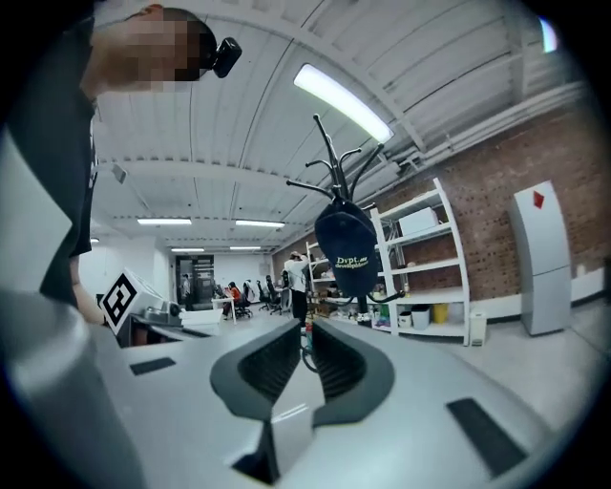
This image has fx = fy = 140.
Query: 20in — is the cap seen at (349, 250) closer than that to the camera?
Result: yes
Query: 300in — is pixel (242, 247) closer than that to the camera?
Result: yes
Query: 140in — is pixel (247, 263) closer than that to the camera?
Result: no
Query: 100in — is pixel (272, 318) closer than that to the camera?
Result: no
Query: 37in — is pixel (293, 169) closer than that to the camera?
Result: no
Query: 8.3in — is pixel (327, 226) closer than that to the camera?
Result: no
